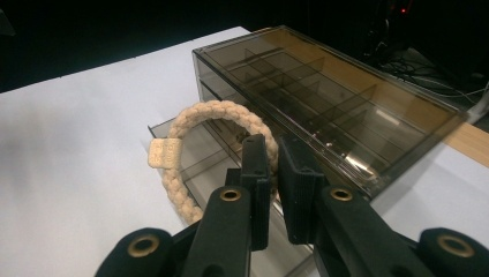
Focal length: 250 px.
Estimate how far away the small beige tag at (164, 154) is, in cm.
10.2
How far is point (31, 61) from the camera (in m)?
0.649
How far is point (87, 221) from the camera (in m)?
0.250
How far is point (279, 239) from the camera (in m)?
0.232
